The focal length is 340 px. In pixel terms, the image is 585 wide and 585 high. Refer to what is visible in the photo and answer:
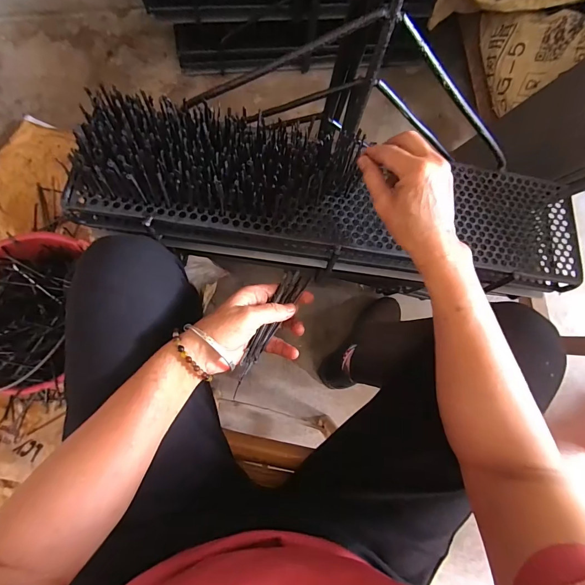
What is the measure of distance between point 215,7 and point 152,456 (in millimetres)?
825

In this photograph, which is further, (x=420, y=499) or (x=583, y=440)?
(x=583, y=440)

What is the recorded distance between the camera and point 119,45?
2.722ft

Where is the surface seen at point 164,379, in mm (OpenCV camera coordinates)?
(-116, 79, 310)

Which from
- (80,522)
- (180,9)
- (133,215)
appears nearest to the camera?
(80,522)

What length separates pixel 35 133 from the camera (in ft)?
2.618

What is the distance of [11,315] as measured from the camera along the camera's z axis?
57.8 centimetres

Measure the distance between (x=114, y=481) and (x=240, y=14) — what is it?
85.1 centimetres

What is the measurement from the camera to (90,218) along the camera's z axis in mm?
403

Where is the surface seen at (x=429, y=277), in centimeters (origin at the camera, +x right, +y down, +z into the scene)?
(12.6, -1.4, 30.8)

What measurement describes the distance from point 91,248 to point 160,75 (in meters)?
0.685

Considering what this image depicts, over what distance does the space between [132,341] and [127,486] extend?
0.126 meters

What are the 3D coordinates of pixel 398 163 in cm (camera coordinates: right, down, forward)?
(9.6, -11.7, 30.4)

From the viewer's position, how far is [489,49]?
0.784 metres

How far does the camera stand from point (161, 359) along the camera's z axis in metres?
0.311

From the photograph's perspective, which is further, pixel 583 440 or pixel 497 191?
pixel 583 440

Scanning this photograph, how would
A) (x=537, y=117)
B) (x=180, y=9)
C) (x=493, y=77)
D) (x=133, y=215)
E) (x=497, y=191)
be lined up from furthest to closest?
(x=493, y=77) → (x=180, y=9) → (x=537, y=117) → (x=497, y=191) → (x=133, y=215)

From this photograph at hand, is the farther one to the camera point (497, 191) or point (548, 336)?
point (497, 191)

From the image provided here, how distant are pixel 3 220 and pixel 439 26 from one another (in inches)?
46.67

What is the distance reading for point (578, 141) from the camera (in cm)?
49.1

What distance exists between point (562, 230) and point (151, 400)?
0.522 metres

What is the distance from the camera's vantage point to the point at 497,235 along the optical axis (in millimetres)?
415

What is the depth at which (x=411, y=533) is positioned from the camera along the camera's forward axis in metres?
0.376
